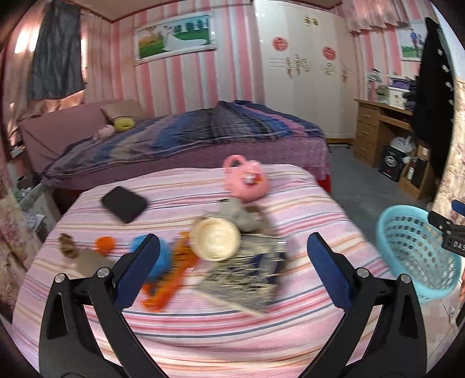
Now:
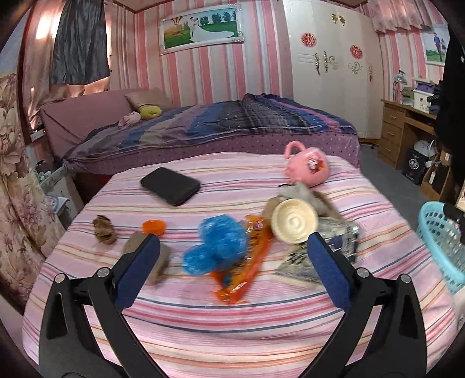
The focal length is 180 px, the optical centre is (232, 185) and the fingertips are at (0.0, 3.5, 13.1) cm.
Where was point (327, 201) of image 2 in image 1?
[265, 215]
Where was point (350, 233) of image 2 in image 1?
[273, 252]
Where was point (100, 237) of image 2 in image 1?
[64, 253]
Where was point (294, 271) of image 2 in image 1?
[209, 288]
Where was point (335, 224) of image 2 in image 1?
[260, 242]
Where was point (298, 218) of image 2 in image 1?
[220, 236]
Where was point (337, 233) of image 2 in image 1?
[261, 251]
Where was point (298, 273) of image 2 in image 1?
[213, 289]
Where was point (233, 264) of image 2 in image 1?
[159, 277]
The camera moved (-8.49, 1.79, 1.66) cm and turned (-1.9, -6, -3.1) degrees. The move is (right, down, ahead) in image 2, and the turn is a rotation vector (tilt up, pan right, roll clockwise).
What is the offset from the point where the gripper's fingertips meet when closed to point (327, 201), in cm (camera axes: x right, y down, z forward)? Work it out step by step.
Same point in image 1: (265, 215)
Lens distortion: too large to triangulate
Depth ≈ 29.7 cm
Right of the camera ≈ 17.6 cm
Down from the camera ≈ 3.0 cm
Offset = (right, down, depth) - fingertips = (17.6, 3.0, 29.7) - (0.0, 3.5, 13.1) = (17.6, -0.5, 16.6) cm
If I closed now, would that point be between the fingertips? no
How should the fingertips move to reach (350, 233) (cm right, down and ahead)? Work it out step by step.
Same point in image 1: (273, 252)
Lens distortion: too large to triangulate
Depth ≈ 19.5 cm
Right of the camera ≈ 15.6 cm
Down from the camera ≈ 6.4 cm
Offset = (right, down, depth) - fingertips = (15.6, 6.4, 19.5) - (0.0, 3.5, 13.1) = (15.6, 2.9, 6.4) cm
If I closed now, would that point be between the fingertips? no
